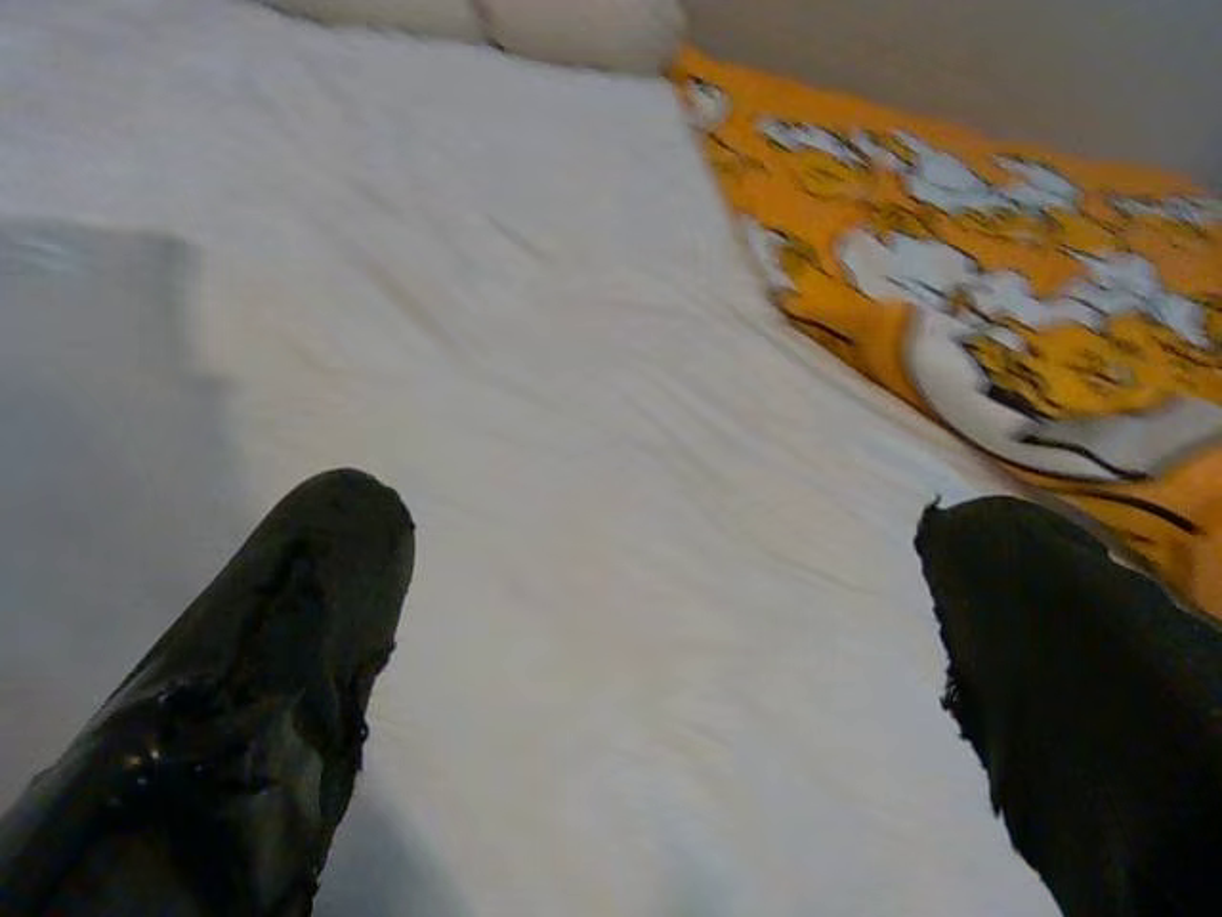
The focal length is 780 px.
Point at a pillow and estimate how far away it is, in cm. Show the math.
Location: (631, 37)
Opposite edges: (489, 36), (680, 36)
Size in pixels = 680 − 489 = 191 px
Real size ≈ 24.1 cm
Distance = focal length × real size ÷ size in pixels = 780 × 24.1 ÷ 191 = 98.4 cm
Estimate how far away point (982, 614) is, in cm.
8.8
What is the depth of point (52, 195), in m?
0.50
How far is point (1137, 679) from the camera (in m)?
0.07
